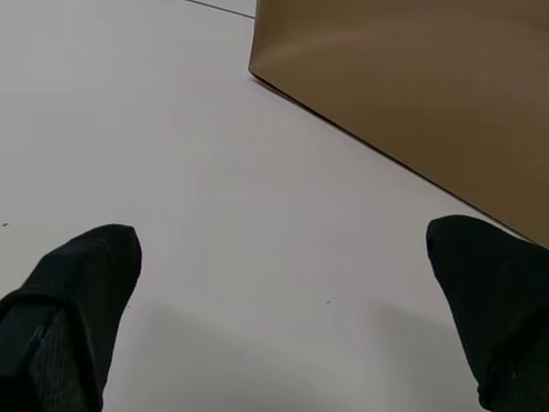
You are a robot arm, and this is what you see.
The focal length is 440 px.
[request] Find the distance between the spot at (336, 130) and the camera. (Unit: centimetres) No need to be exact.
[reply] 21 cm
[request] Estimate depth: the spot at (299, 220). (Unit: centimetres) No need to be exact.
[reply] 17 cm
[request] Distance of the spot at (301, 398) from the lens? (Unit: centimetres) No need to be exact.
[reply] 12 cm
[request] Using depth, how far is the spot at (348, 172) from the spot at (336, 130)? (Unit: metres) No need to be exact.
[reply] 0.03 m
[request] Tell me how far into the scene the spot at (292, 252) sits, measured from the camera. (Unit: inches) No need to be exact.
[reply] 6 in
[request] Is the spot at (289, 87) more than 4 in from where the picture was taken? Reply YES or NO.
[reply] YES
